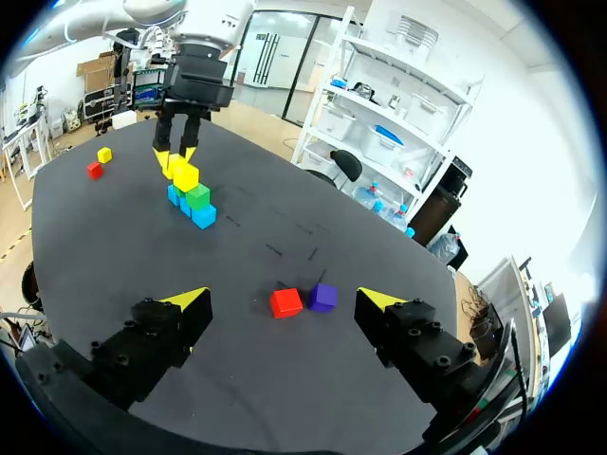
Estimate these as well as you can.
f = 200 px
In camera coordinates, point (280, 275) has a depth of 0.30 meters.
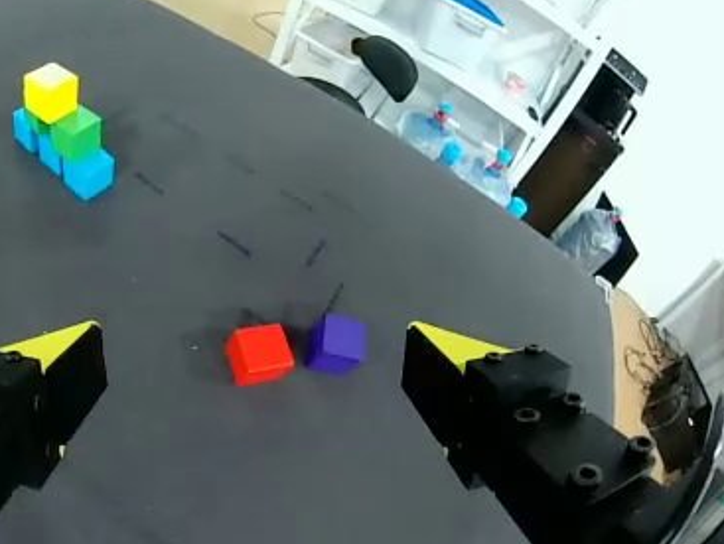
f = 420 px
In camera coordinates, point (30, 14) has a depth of 0.34 meters.
